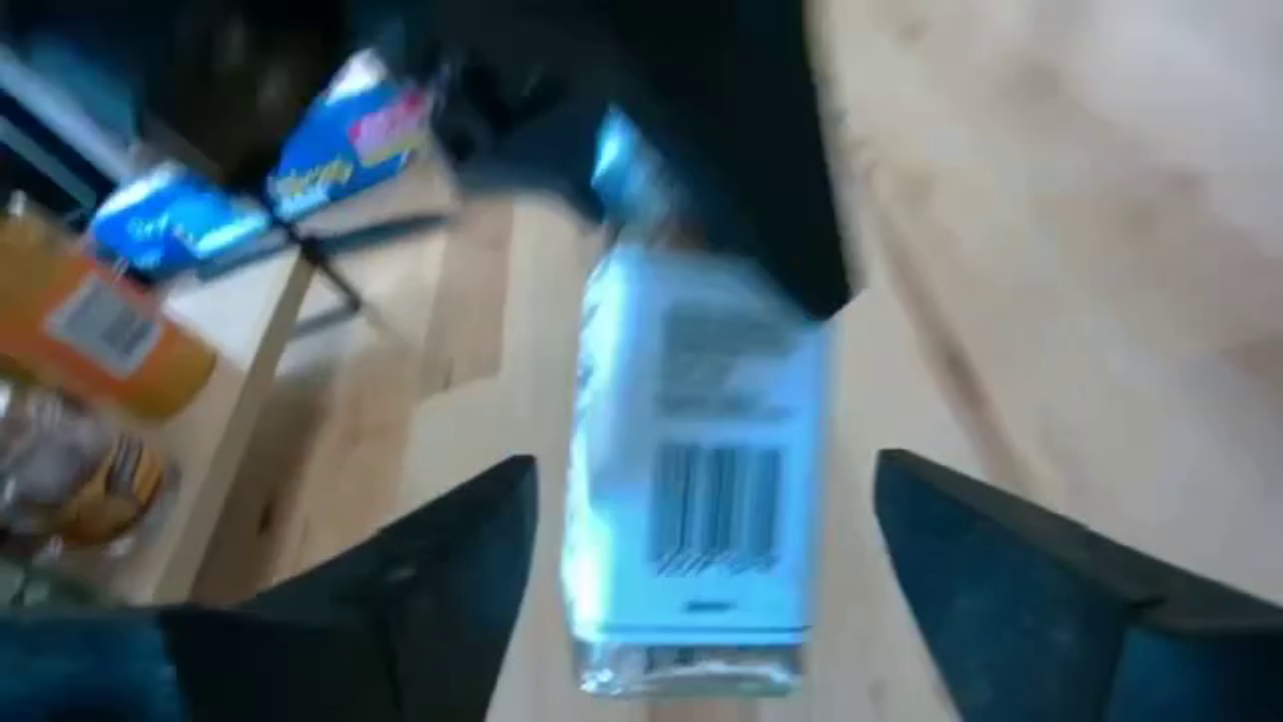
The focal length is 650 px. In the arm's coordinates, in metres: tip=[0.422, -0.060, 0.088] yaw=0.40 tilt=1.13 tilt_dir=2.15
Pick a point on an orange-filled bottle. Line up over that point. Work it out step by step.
Orange-filled bottle: pixel (91, 337)
Where the gripper would land: (705, 480)
Gap right in the picture ~ -0.237 m
Gap up in the picture ~ 0.118 m
Picture right, in the arm's axes = (cos(yaw), sin(yaw)) = (cos(0.40), sin(0.40)) = (0.921, 0.389)
Picture up, in the arm's axes = (-sin(yaw), cos(yaw)) = (-0.389, 0.921)
Move = gap right * picture right + gap up * picture up = -0.237 * (0.921, 0.389) + 0.118 * (-0.389, 0.921) = (-0.264, 0.016) m
New position = tip + move = (0.422, -0.060) + (-0.264, 0.016) = (0.158, -0.044) m
Length of the move = sqrt((-0.264)**2 + 0.016**2) = 0.264 m
Lined up before the move (within 0.02 m)? 0.264 >= 0.02, so no
